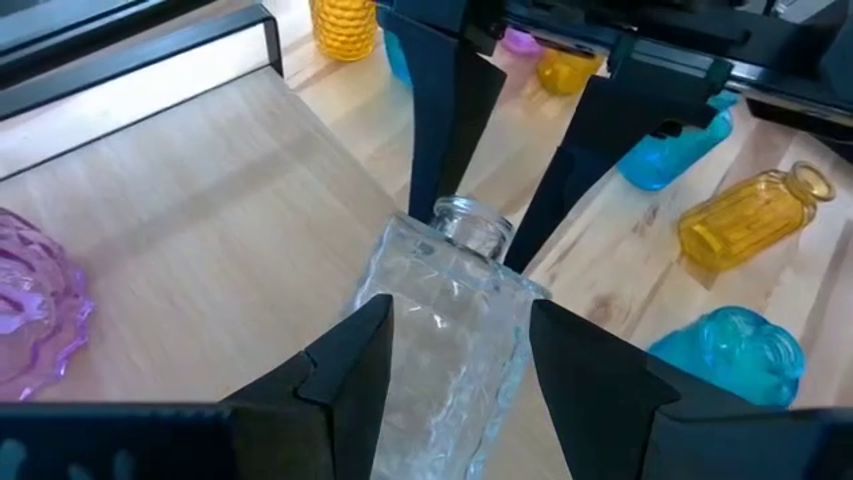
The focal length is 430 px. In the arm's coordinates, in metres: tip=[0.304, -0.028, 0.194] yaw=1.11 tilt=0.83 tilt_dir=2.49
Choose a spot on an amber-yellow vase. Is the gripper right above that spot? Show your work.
Amber-yellow vase: at (341, 27)
Spot straight below the gripper: (463, 324)
Gap right in the image ≈ -0.056 m
Gap up in the image ≈ 0.323 m
Image right, in the arm's axes = (cos(yaw), sin(yaw)) = (cos(1.11), sin(1.11)) = (0.445, 0.896)
Image up, in the arm's axes = (-sin(yaw), cos(yaw)) = (-0.896, 0.445)
Move = gap right * image right + gap up * image up = -0.056 * (0.445, 0.896) + 0.323 * (-0.896, 0.445) = (-0.314, 0.094) m
Target = tip + move = (0.304, -0.028) + (-0.314, 0.094) = (-0.010, 0.066) m
Distance to move = sqrt((-0.314)^2 + 0.094^2) = 0.328 m
Lined up (within 0.02 m)? 0.328 >= 0.02, so no
